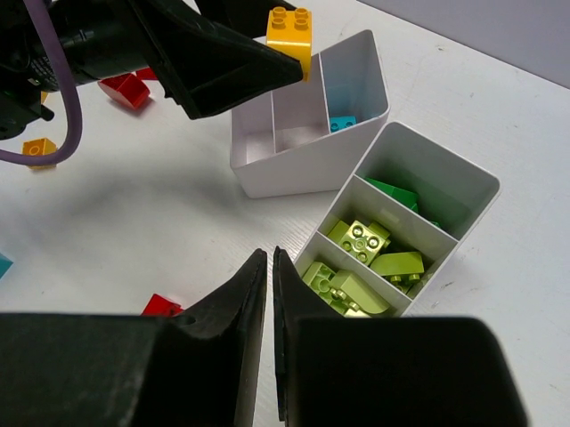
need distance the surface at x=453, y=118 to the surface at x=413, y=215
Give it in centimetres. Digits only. 21.9
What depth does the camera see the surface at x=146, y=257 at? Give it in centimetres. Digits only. 39.6
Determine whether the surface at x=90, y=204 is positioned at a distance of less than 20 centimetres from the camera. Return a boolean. false
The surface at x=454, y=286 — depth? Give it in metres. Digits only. 0.346
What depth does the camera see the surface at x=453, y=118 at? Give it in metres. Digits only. 0.415
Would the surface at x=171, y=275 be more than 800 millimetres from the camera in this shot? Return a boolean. false
